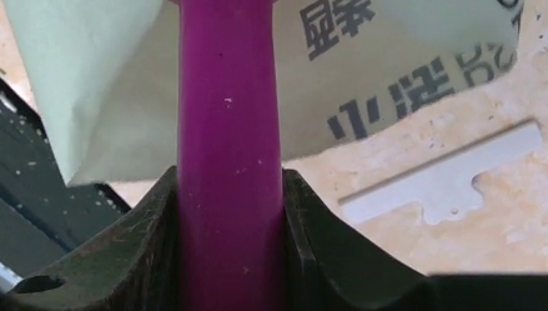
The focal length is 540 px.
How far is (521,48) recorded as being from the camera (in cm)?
33.8

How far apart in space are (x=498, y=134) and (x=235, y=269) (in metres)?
0.323

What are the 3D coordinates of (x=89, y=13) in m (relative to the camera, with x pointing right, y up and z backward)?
(-0.038, 0.029, -0.106)

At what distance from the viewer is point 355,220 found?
1.380 ft

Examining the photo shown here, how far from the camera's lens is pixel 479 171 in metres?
0.392

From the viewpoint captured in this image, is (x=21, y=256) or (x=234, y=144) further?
(x=21, y=256)

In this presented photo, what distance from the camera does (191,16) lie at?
12.0 cm

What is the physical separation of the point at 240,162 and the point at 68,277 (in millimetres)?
44

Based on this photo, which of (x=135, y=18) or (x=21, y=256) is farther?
(x=21, y=256)

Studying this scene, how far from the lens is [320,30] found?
0.432 feet

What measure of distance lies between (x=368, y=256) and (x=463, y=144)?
322 millimetres

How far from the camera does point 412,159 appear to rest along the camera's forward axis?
1.288 feet

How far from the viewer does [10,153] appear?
14.28 inches

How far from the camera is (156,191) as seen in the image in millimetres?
121

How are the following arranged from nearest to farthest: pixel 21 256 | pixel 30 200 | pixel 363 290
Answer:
pixel 363 290, pixel 30 200, pixel 21 256

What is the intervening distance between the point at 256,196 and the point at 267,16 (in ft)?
0.139

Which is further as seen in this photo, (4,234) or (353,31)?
(4,234)

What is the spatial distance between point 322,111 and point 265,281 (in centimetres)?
5.1

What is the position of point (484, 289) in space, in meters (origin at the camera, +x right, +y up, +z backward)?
(0.013, -0.008, -0.036)

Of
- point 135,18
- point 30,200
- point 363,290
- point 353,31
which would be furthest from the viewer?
point 30,200

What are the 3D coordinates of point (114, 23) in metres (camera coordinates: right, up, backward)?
(-0.032, 0.027, -0.106)

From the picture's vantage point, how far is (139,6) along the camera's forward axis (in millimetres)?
105

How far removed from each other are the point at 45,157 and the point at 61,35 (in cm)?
28.5
